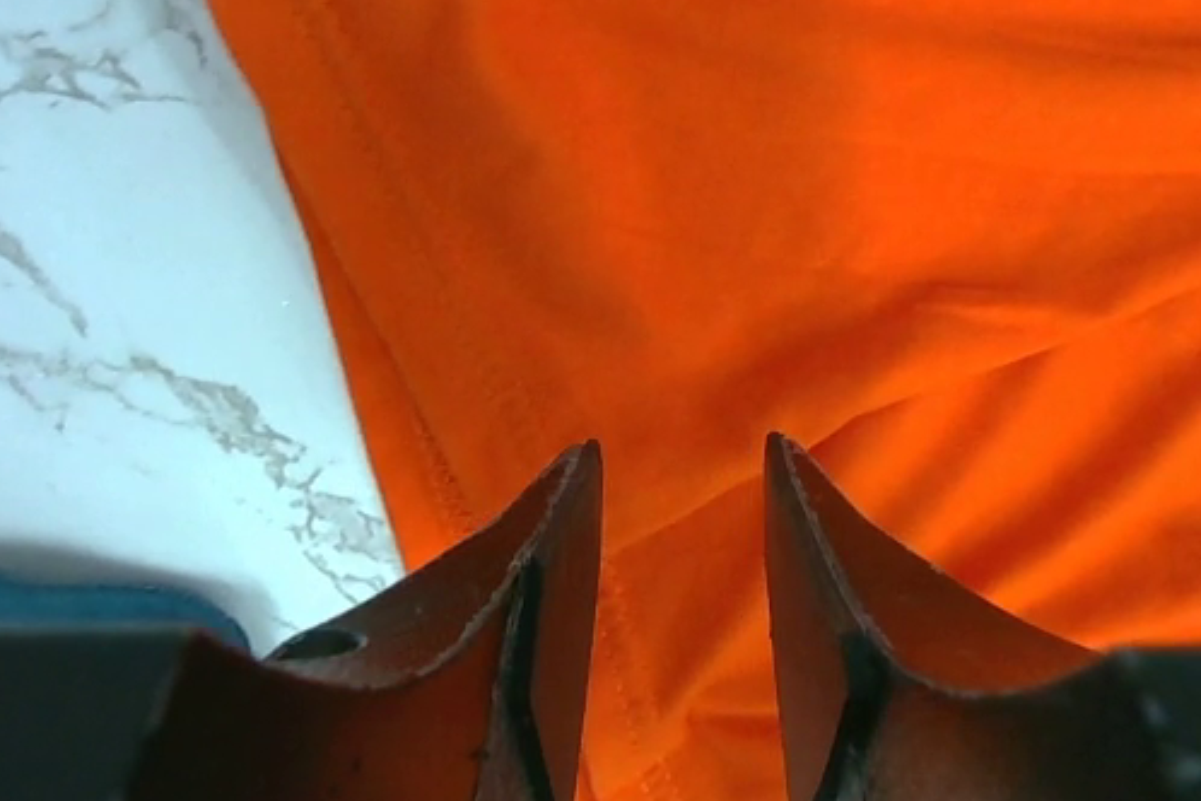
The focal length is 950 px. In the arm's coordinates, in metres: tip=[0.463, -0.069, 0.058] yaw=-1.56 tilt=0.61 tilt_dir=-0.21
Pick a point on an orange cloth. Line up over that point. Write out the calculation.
Orange cloth: pixel (973, 133)
Spot straight below the gripper: (651, 385)
Gap right in the picture: about 0.063 m
Gap up in the picture: about 0.047 m
Picture right, in the arm's axes = (cos(yaw), sin(yaw)) = (cos(-1.56), sin(-1.56)) = (0.011, -1.000)
Picture up, in the arm's axes = (-sin(yaw), cos(yaw)) = (1.000, 0.011)
Move = gap right * picture right + gap up * picture up = 0.063 * (0.011, -1.000) + 0.047 * (1.000, 0.011) = (0.048, -0.062) m
Goal = tip + move = (0.463, -0.069) + (0.048, -0.062) = (0.511, -0.131) m
Length of the move = sqrt(0.048^2 + (-0.062)^2) = 0.078 m
Lined up before the move (within 0.02 m)? 0.078 >= 0.02, so no
